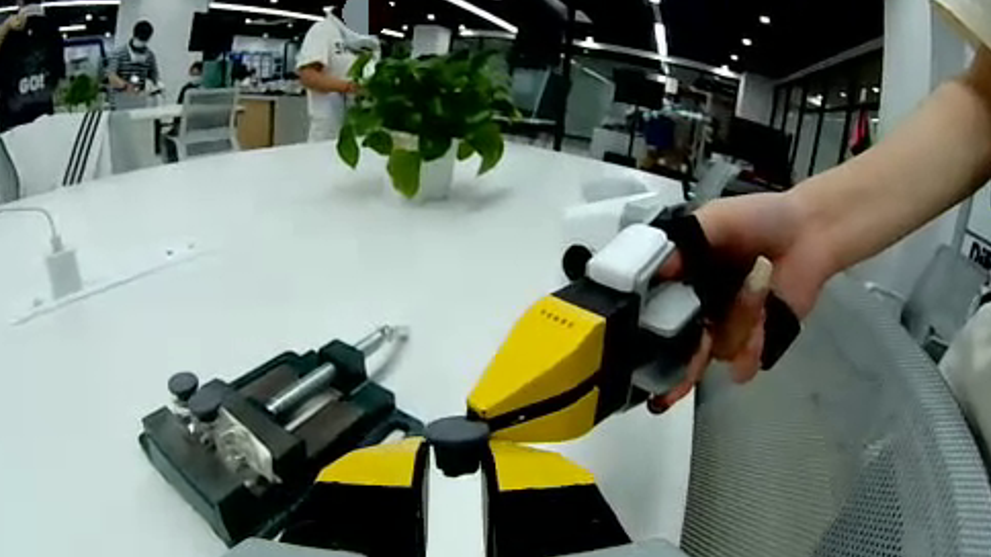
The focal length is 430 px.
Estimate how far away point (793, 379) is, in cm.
24.9
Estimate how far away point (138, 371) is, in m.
0.280
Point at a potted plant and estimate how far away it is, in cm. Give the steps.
Location: (426, 113)
Edge pixels: (342, 124), (498, 124)
Size in pixels = 498 − 342 = 156 px
Actual size ≈ 28.3 cm
Distance from the camera = focal length × actual size / size in pixels = 430 × 28.3 / 156 = 78.0 cm
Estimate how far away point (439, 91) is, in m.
0.721
